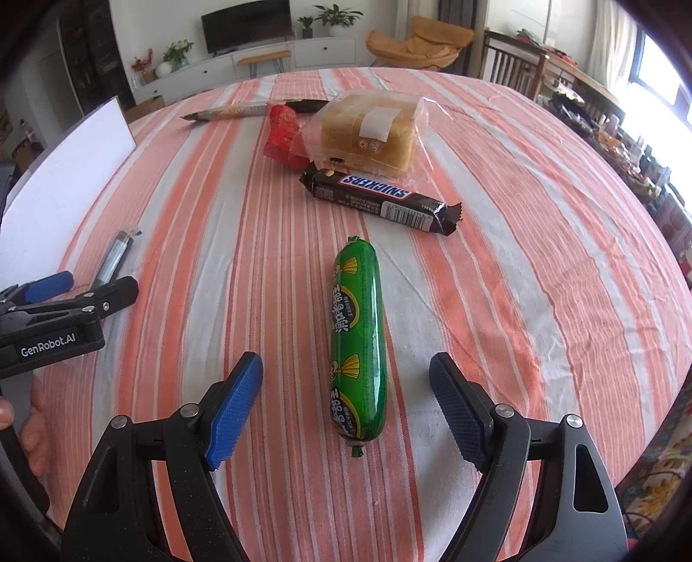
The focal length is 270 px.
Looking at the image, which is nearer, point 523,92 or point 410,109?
point 410,109

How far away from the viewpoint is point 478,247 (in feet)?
0.506

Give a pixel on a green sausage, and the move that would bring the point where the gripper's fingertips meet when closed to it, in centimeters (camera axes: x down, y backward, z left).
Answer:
(358,341), offset (-1.5, 2.7, -0.5)

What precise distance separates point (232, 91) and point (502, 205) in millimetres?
485

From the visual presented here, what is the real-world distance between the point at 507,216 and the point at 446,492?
0.185m

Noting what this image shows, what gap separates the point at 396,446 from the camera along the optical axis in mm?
98

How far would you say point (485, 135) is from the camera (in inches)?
9.69

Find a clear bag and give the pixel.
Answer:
[368, 134]

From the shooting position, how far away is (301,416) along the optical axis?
0.349 feet

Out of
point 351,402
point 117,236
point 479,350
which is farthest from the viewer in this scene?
point 117,236

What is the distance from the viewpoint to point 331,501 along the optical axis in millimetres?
86

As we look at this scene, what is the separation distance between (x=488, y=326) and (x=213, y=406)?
0.433 ft

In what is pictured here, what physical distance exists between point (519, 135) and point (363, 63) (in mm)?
2578

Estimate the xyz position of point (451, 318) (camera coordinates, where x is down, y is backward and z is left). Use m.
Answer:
(0.017, -0.130, -0.057)

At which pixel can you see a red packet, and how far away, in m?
(281, 136), 0.189 m

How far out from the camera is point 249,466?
9.3 centimetres

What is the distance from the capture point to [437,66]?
4.154ft

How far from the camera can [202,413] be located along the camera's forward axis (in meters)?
0.069

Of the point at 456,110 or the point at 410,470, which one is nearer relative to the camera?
the point at 410,470

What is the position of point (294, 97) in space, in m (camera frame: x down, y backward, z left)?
(-0.269, -0.308, 0.068)
